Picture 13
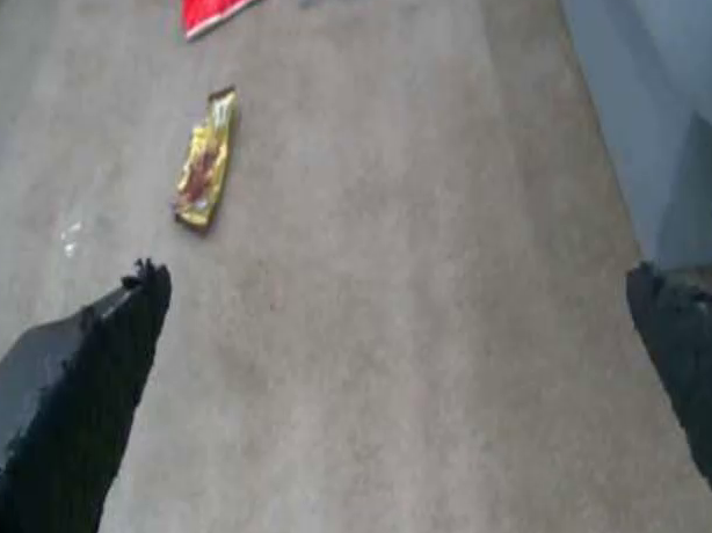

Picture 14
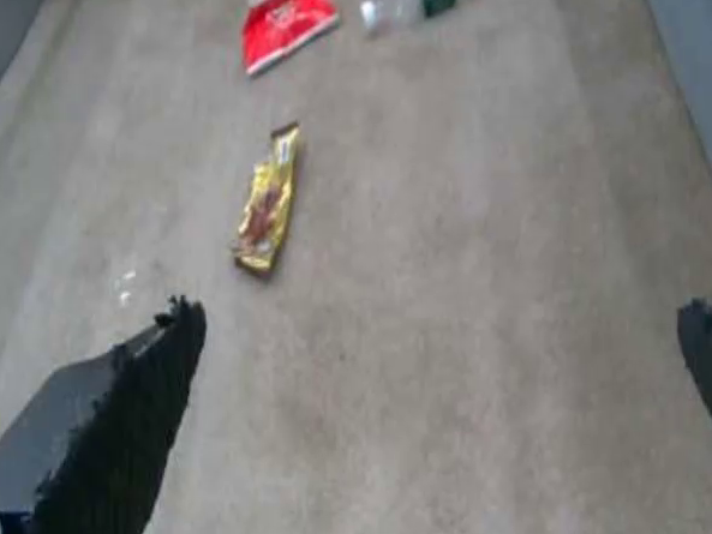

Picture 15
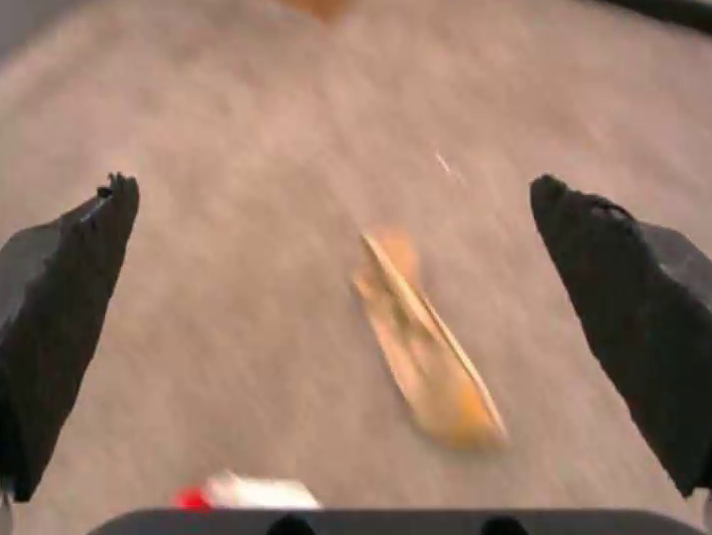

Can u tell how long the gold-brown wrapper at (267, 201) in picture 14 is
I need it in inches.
Looks like 7.7 in.
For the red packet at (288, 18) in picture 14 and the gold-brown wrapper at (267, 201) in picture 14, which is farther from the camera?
The red packet sits farther back.
